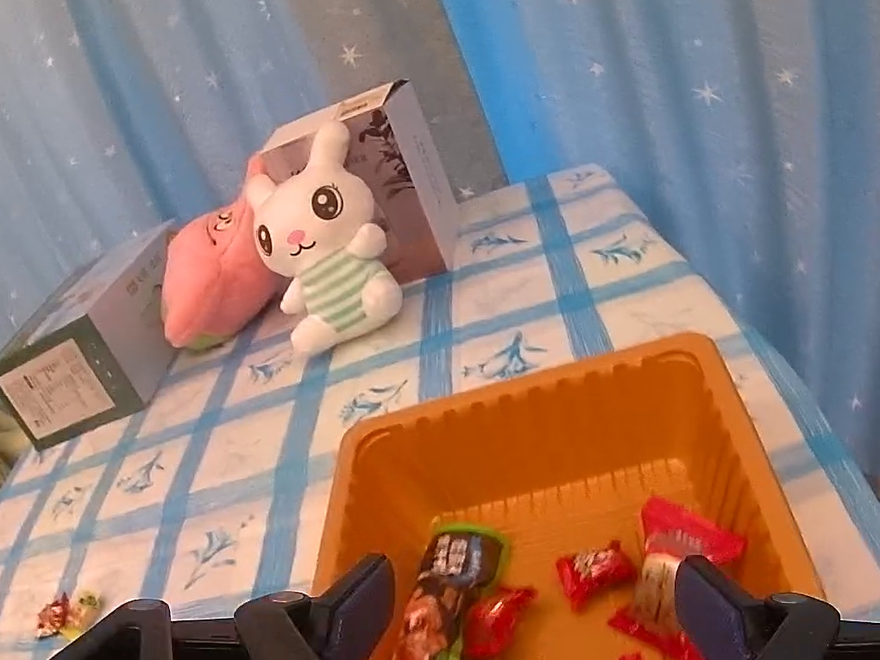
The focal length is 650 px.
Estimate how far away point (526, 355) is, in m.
0.487
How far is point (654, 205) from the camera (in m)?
0.792
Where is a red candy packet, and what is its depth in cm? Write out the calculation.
Position in the image: (596, 569)
Edge pixels: (562, 587), (624, 553)
Size in the image = √((624 - 562)² + (587 - 553)²) = 71 px
Actual size ≈ 3.5 cm
Depth = focal length · actual size / size in the image = 650 · 3.5 / 71 = 32.0 cm
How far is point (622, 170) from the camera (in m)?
0.772
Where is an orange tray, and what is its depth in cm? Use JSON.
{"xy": [558, 456], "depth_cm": 37.4}
